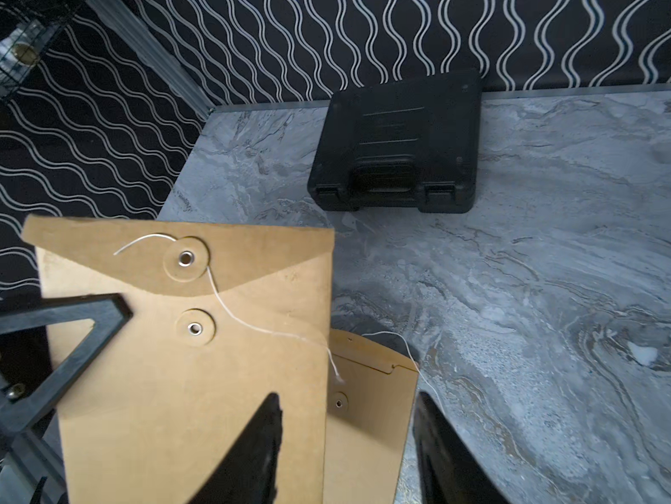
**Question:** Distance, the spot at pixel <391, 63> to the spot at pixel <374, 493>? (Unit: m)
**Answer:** 0.586 meters

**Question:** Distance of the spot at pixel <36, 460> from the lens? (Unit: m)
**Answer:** 0.532 meters

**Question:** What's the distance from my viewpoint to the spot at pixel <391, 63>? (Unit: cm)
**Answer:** 49.3 centimeters

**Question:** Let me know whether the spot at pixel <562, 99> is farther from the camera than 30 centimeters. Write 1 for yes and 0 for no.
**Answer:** 1

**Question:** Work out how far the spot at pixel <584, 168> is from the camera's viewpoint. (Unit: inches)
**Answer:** 13.7 inches

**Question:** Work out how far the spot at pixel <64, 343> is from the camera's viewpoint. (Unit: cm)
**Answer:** 18.3 centimeters

